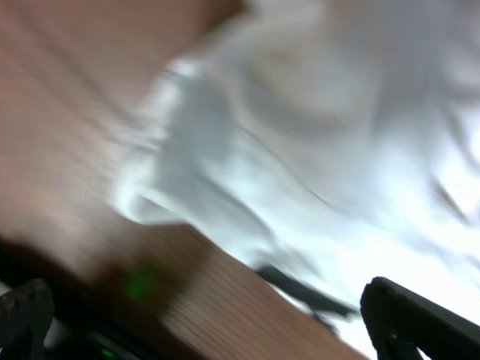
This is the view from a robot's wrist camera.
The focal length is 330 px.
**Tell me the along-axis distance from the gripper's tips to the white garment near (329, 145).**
11.5 cm

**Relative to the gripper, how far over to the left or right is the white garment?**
7.4 cm right

